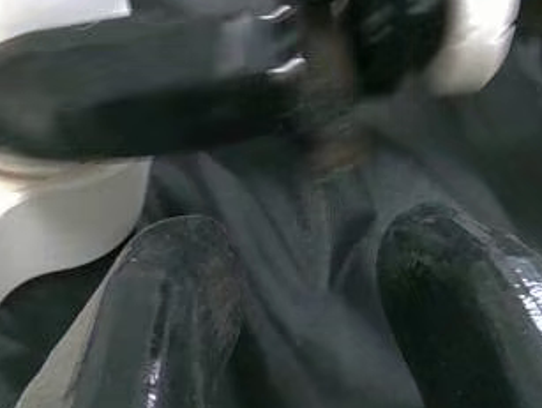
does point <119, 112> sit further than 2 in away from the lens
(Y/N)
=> Y
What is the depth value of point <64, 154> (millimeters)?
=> 117 mm
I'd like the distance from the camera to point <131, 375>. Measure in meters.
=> 0.062 m
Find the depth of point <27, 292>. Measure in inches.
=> 6.4 in
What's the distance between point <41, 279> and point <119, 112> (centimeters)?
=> 7.2 cm
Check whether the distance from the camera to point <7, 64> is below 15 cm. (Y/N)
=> Y
